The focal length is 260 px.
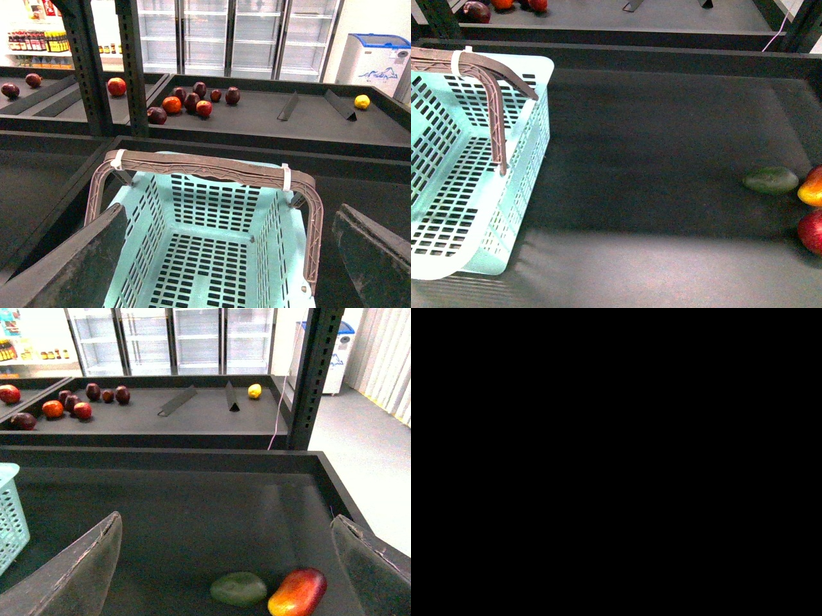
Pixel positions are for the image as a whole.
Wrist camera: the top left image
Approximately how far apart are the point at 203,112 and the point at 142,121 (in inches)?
16.24

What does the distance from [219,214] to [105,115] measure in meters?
0.563

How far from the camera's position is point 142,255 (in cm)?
46.9

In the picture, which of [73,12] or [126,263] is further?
[73,12]

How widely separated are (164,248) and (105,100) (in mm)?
565

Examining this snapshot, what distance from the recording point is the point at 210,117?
1234 mm

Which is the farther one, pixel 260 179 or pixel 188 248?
pixel 188 248

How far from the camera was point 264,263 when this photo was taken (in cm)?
47.7

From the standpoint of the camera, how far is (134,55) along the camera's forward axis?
28.41 inches

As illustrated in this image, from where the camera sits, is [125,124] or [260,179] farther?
[125,124]

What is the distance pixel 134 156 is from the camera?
1.076 feet

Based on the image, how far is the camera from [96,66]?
0.800 meters

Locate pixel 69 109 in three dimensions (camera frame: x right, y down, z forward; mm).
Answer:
(-696, -249, 1309)

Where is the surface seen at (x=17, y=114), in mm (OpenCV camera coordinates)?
(-912, -211, 1235)

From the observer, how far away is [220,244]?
575mm

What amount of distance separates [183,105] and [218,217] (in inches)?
34.43

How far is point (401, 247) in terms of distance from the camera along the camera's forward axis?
7.2cm
